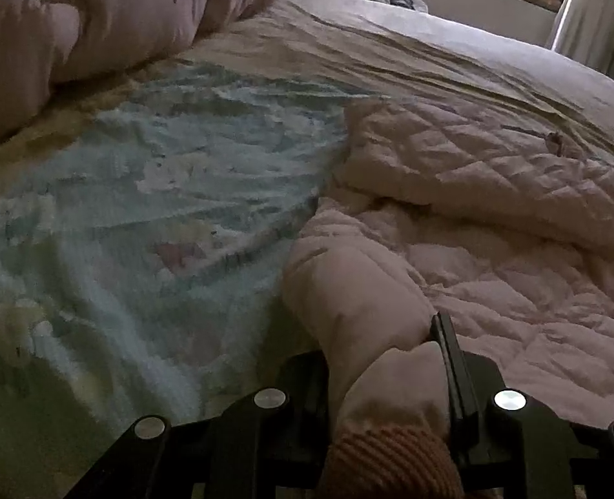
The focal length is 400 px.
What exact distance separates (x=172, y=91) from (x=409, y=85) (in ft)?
1.48

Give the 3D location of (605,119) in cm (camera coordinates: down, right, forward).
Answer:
(-33.8, 75.9, 77.5)

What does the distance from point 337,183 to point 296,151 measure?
0.13 metres

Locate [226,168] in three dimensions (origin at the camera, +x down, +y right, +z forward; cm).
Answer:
(-9.3, -9.7, 45.9)

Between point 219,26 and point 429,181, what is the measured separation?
77.4 cm

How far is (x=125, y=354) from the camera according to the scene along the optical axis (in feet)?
0.82

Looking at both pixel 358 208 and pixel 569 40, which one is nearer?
pixel 358 208

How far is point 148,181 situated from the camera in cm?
42.6

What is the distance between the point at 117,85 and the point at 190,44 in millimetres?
246

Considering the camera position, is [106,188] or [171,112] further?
[171,112]

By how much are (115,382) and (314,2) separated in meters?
1.50

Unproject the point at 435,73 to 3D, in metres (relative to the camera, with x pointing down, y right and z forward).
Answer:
(-0.397, 0.277, 0.797)

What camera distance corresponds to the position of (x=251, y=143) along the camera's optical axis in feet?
1.67

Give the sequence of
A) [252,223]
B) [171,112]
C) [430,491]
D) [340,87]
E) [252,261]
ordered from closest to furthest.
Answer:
[430,491] < [252,261] < [252,223] < [171,112] < [340,87]

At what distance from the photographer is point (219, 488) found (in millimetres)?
56

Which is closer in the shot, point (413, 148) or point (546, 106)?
point (413, 148)

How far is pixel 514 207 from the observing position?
347 millimetres

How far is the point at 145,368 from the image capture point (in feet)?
0.81

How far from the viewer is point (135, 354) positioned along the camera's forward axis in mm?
253

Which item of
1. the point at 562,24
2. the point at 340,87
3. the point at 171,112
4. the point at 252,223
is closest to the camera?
the point at 252,223

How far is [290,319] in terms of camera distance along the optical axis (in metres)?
0.29

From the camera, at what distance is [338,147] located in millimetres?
521

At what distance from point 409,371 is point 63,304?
0.29 metres
